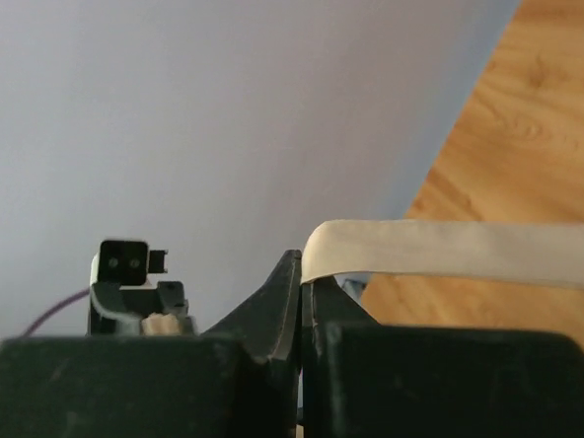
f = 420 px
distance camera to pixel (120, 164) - 61.4 cm
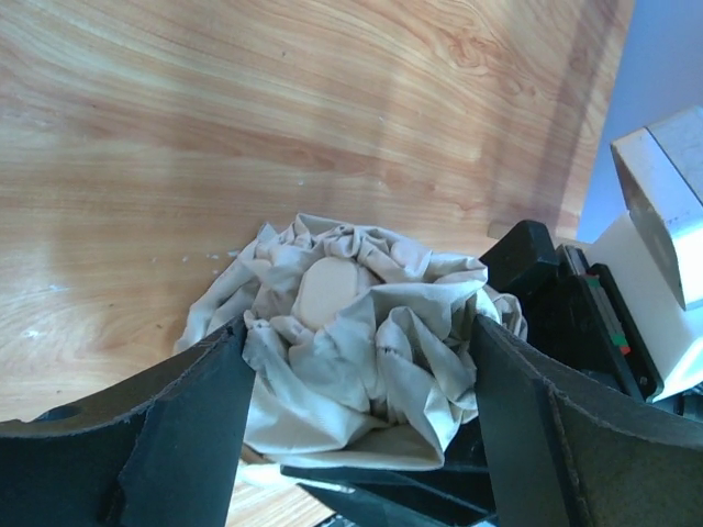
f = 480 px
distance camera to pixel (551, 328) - 16.3 cm
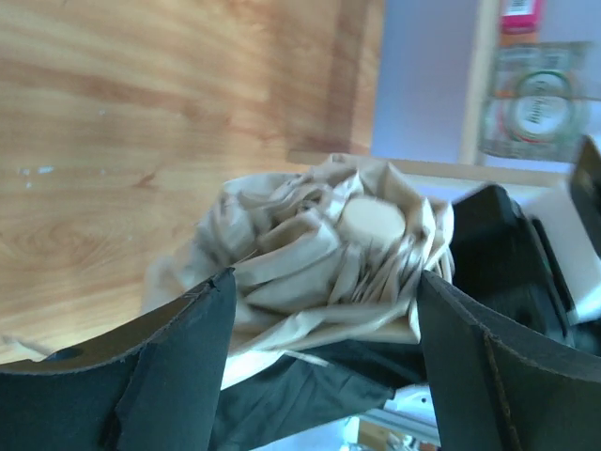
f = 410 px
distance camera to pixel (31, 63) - 24.2 cm
